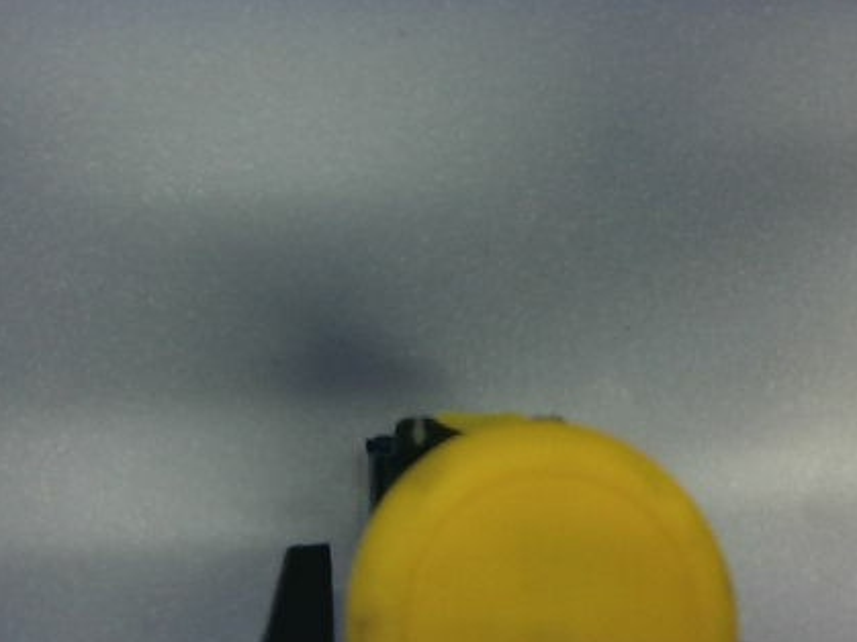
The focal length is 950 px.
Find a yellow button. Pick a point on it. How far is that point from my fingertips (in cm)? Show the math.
Where the fingertips would meet: at (458, 600), depth ≈ 16.0 cm
Yellow button: at (540, 600), depth ≈ 10.9 cm
Ahead = object depth - fingertip depth = 10.9 - 16.0 = -5.1 cm
Right of the fingertips ≈ 0.6 cm
Down from the fingertips ≈ -1.8 cm
Total distance = √(ahead² + right² + down²) = √((-5.1)² + 0.6² + (-1.8)²) = 5.4 cm
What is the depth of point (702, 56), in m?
0.20
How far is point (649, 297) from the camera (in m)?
0.20
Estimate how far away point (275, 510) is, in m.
0.19
